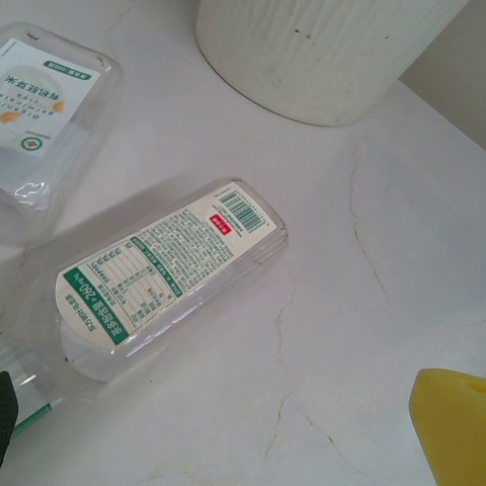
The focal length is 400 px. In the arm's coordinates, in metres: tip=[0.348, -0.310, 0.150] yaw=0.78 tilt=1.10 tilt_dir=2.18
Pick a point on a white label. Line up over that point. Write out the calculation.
White label: pixel (18, 101)
Spot straight below the gripper: (128, 462)
Error right in the picture: about -0.091 m
Error up in the picture: about 0.175 m
Picture right, in the arm's axes = (cos(yaw), sin(yaw)) = (cos(0.78), sin(0.78)) = (0.711, 0.703)
Picture up, in the arm's axes = (-sin(yaw), cos(yaw)) = (-0.703, 0.711)
Move = error right * picture right + error up * picture up = -0.091 * (0.711, 0.703) + 0.175 * (-0.703, 0.711) = (-0.188, 0.060) m
Target = tip + move = (0.348, -0.310) + (-0.188, 0.060) = (0.160, -0.250) m
Length of the move = sqrt((-0.188)^2 + 0.060^2) = 0.197 m
Lined up before the move (within 0.02 m)? 0.197 >= 0.02, so no
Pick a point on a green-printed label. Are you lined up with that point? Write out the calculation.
Green-printed label: pixel (75, 277)
Spot straight below the gripper: (128, 462)
Error right in the picture: about -0.039 m
Error up in the picture: about 0.063 m
Picture right, in the arm's axes = (cos(yaw), sin(yaw)) = (cos(0.78), sin(0.78)) = (0.711, 0.703)
Picture up, in the arm's axes = (-sin(yaw), cos(yaw)) = (-0.703, 0.711)
Move = error right * picture right + error up * picture up = -0.039 * (0.711, 0.703) + 0.063 * (-0.703, 0.711) = (-0.072, 0.017) m
Target = tip + move = (0.348, -0.310) + (-0.072, 0.017) = (0.276, -0.293) m
Length of the move = sqrt((-0.072)^2 + 0.017^2) = 0.074 m
Lined up (within 0.02 m)? 0.074 >= 0.02, so no
